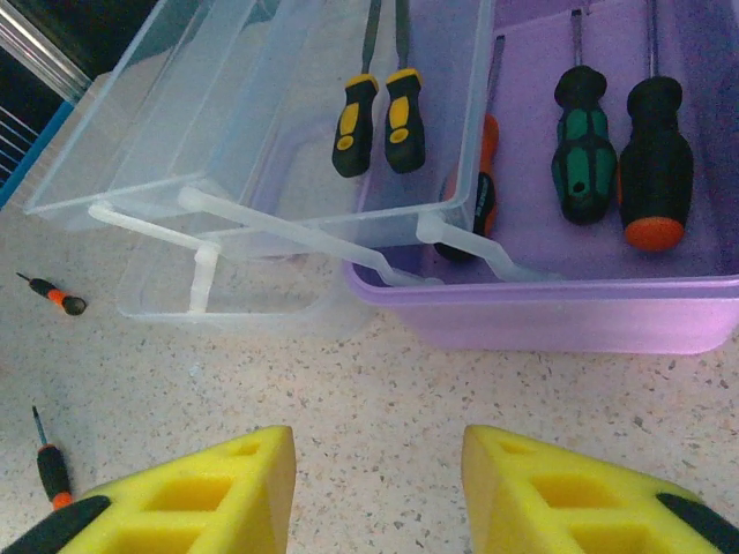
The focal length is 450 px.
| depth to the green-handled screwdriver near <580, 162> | 217 millimeters |
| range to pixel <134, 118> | 256 millimeters |
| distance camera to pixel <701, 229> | 204 millimeters |
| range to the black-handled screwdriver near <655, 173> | 197 millimeters |
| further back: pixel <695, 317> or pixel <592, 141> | pixel <592, 141> |
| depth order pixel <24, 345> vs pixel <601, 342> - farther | pixel <24, 345> |
